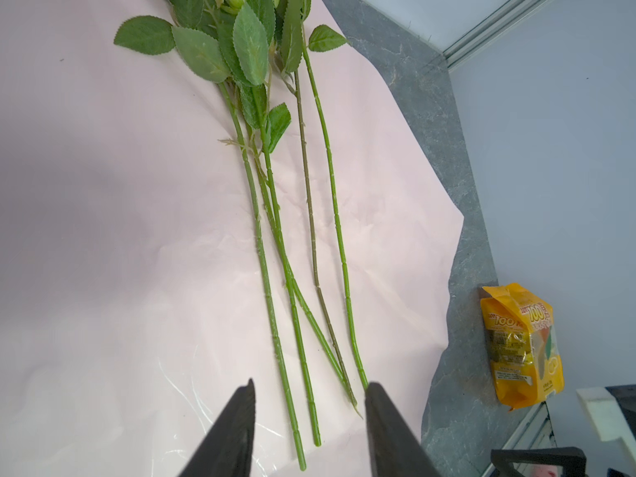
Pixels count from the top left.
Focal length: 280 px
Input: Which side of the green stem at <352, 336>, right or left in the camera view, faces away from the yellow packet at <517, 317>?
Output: Left.
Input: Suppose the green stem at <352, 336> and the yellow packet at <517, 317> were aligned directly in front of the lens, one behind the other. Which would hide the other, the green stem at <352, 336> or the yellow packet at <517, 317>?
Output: The green stem.
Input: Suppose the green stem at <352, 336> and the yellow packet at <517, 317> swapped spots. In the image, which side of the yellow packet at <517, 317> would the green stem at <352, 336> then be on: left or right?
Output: Right.
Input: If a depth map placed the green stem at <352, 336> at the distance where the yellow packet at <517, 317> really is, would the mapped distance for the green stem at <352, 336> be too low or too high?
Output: Too high.
